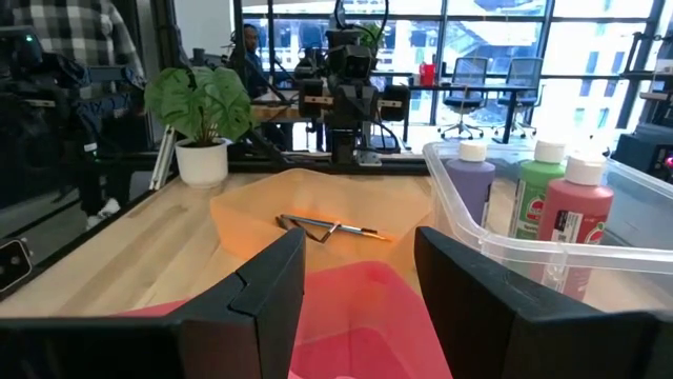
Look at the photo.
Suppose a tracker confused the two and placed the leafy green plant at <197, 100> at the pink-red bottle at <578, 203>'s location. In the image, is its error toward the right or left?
Right.

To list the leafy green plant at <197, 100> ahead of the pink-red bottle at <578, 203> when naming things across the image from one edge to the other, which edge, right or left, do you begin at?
Left.

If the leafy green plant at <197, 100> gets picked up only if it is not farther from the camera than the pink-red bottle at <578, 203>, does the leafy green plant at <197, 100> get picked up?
No.

